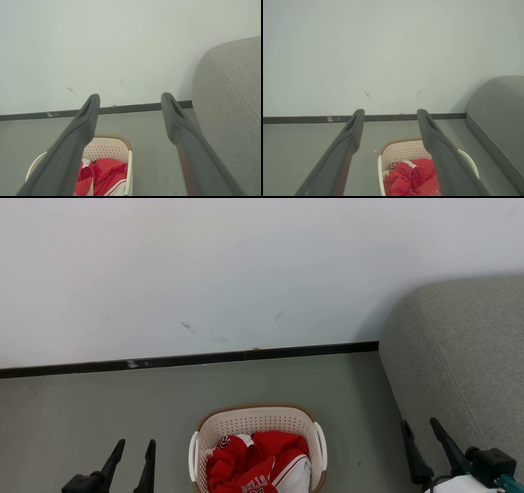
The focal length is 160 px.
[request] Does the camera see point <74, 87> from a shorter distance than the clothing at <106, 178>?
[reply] no
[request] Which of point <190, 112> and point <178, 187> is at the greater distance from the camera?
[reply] point <190, 112>
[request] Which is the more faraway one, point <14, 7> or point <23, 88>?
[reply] point <23, 88>
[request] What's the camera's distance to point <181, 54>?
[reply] roughly 55.2 centimetres
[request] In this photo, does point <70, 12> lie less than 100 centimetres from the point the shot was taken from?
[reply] yes
